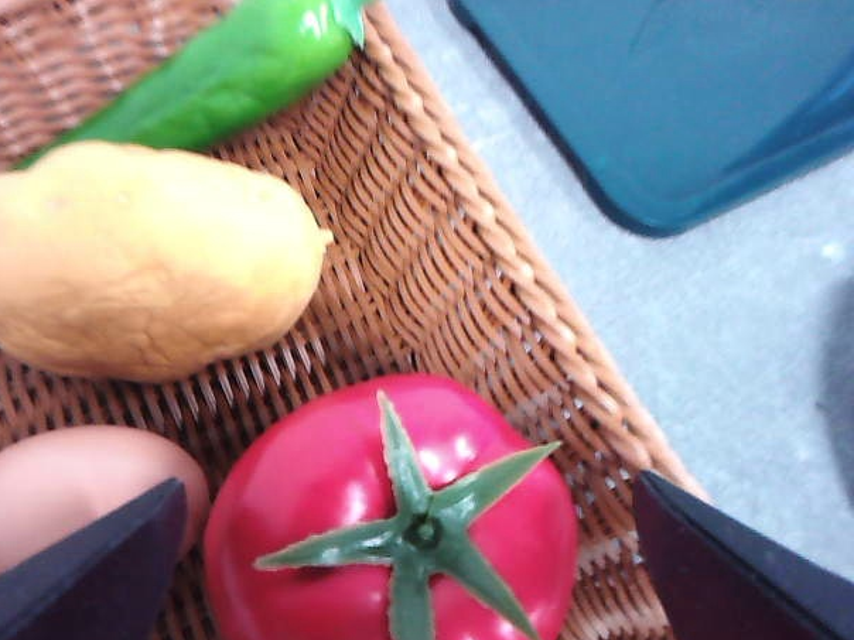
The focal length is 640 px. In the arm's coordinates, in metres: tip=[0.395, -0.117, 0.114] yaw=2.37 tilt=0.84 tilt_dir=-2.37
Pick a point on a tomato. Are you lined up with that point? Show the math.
Tomato: at (395, 529)
Where the gripper would land if lowered straight down: (416, 500)
Gap right in the picture: about -0.004 m
Gap up in the picture: about -0.006 m
Picture right, in the arm's axes = (cos(yaw), sin(yaw)) = (cos(2.37), sin(2.37)) = (-0.717, 0.697)
Picture up, in the arm's axes = (-sin(yaw), cos(yaw)) = (-0.697, -0.717)
Move = gap right * picture right + gap up * picture up = -0.004 * (-0.717, 0.697) + (-0.006) * (-0.697, -0.717) = (0.007, 0.002) m
New position = tip + move = (0.395, -0.117) + (0.007, 0.002) = (0.402, -0.115) m
Distance to move = sqrt(0.007^2 + 0.002^2) = 0.007 m
Lined up (within 0.02 m)? 0.007 < 0.02, so yes
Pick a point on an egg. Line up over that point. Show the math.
Egg: at (55, 486)
Where the gripper would land if lowered straight down: (416, 500)
Gap right in the picture: about -0.085 m
Gap up in the picture: about 0.010 m
Picture right, in the arm's axes = (cos(yaw), sin(yaw)) = (cos(2.37), sin(2.37)) = (-0.717, 0.697)
Picture up, in the arm's axes = (-sin(yaw), cos(yaw)) = (-0.697, -0.717)
Move = gap right * picture right + gap up * picture up = -0.085 * (-0.717, 0.697) + 0.010 * (-0.697, -0.717) = (0.054, -0.066) m
New position = tip + move = (0.395, -0.117) + (0.054, -0.066) = (0.449, -0.183) m
Distance to move = sqrt(0.054^2 + (-0.066)^2) = 0.085 m
Lined up before the move (within 0.02 m)? 0.085 >= 0.02, so no
